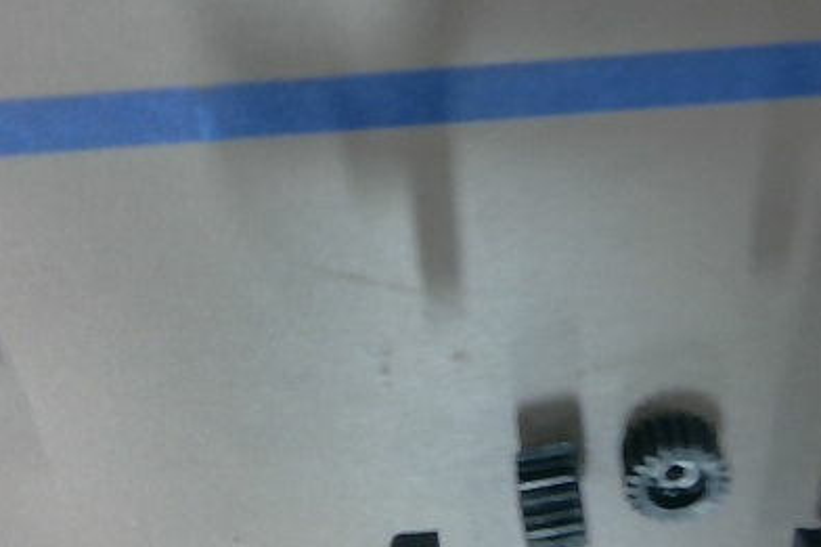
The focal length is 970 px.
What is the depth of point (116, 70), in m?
0.16
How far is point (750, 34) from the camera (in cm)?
16.3
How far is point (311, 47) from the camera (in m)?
0.16
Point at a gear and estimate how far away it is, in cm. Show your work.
Location: (675, 474)
Opposite edges: (672, 413), (678, 517)
Size in pixels = √((678 - 672)² + (517 - 413)²) = 104 px
Actual size ≈ 2.2 cm
Depth = focal length × actual size / size in pixels = 970 × 2.2 / 104 = 20.5 cm
